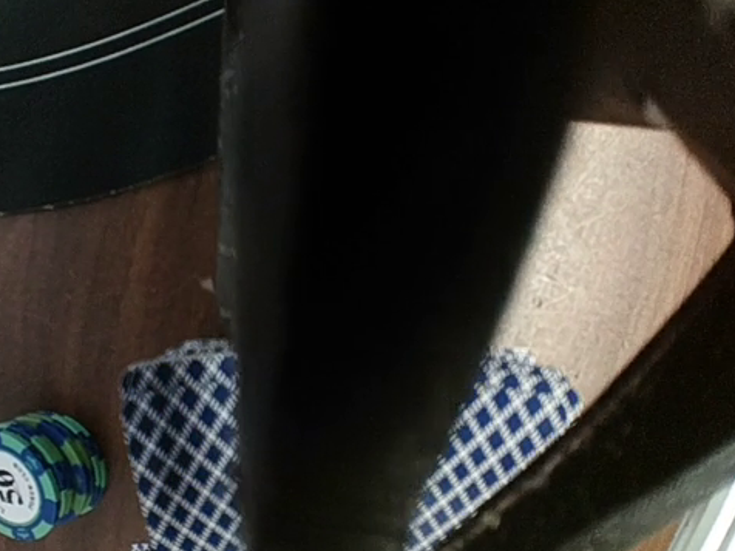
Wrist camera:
In camera coordinates, the surface at [39, 331] has a depth of 6.0 in.
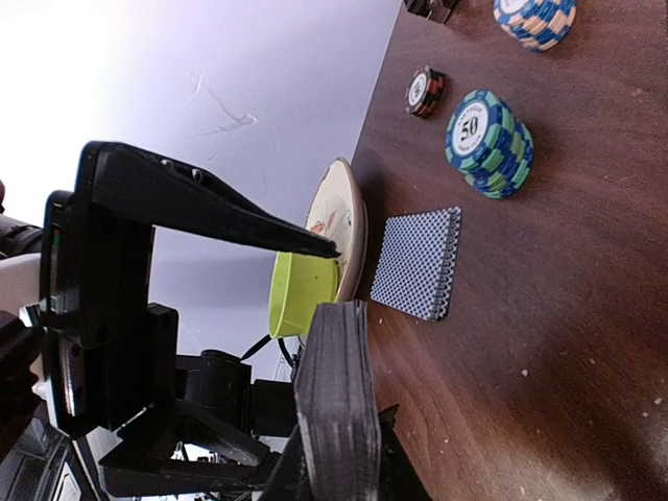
In camera coordinates, the surface at [362, 411] has a depth of 2.4 in.
